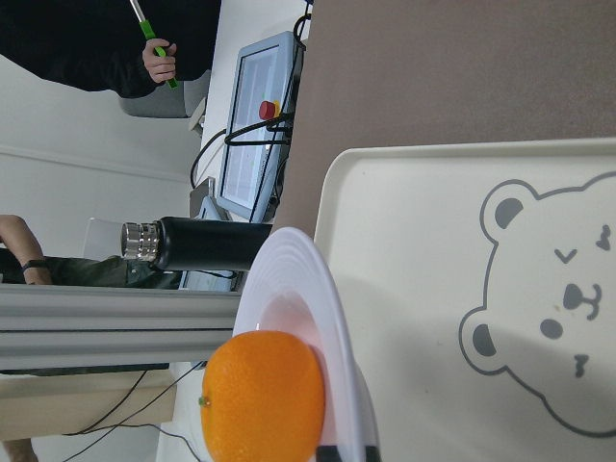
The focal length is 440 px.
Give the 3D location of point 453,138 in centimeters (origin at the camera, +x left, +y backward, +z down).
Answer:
(-9.1, -27.7, -5.7)

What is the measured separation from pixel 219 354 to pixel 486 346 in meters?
0.145

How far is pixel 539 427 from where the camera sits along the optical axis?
210 millimetres

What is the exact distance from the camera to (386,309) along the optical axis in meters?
0.312

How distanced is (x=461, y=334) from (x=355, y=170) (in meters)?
0.158

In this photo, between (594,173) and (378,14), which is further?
(378,14)

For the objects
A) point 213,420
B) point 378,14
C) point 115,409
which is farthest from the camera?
point 115,409

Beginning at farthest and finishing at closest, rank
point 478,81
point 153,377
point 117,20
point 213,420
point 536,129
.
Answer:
point 117,20 > point 153,377 > point 478,81 > point 536,129 > point 213,420

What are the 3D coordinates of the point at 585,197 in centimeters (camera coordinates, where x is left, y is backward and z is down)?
(-12.8, -20.4, -1.5)

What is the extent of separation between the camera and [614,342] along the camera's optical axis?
0.613 ft

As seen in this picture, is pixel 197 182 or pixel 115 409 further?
pixel 197 182

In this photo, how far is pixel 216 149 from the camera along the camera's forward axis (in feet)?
3.290

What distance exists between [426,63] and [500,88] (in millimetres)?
69

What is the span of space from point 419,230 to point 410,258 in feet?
0.065

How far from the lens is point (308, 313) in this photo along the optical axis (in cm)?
19.3

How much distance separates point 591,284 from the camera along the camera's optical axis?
198 mm

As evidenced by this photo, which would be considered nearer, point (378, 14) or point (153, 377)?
point (378, 14)

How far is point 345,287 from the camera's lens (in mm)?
356

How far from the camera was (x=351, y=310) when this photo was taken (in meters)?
0.345

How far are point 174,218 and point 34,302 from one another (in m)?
0.270

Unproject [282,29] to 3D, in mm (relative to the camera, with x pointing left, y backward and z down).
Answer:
(46, -793, -358)

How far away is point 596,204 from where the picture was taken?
0.200m

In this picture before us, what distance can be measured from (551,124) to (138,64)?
3.867 ft
